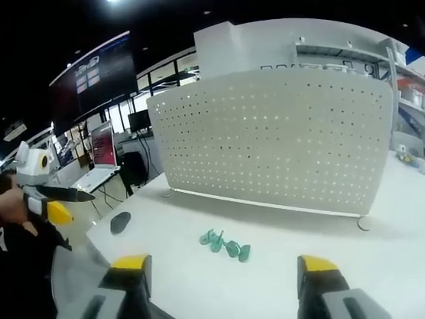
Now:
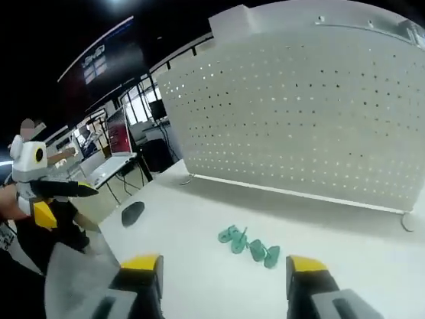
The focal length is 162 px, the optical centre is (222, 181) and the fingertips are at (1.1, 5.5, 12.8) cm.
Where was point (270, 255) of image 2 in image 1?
[243, 252]
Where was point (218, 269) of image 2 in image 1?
[201, 265]
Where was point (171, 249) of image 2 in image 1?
[158, 252]
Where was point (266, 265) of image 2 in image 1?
[240, 259]
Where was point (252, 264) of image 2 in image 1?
[229, 260]
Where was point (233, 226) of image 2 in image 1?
[212, 230]
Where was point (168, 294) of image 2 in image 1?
[157, 290]
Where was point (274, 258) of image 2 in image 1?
[246, 254]
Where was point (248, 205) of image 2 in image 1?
[224, 214]
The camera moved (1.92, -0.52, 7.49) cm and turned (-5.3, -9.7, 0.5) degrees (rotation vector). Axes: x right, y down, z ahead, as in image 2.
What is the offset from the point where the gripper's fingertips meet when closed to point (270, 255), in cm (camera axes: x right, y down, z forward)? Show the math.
Match in image 1: (243, 252)
Lens distortion: too large to triangulate
Depth by eye ≈ 25.0 cm
Right of the camera ≈ 8.4 cm
Down from the camera ≈ 12.9 cm
Offset = (right, down, depth) - fingertips = (8.4, 12.9, 25.0) - (1.1, 5.5, 12.8) = (7.3, 7.4, 12.2) cm
If I closed now, would that point be between the fingertips? no
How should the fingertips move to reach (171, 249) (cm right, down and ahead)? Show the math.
Match in image 1: (158, 252)
Lens distortion: too large to triangulate
Depth by eye ≈ 32.2 cm
Right of the camera ≈ -11.2 cm
Down from the camera ≈ 15.1 cm
Offset = (right, down, depth) - fingertips = (-11.2, 15.1, 32.2) - (1.1, 5.5, 12.8) = (-12.3, 9.6, 19.4) cm
If I closed now, would that point be between the fingertips? no
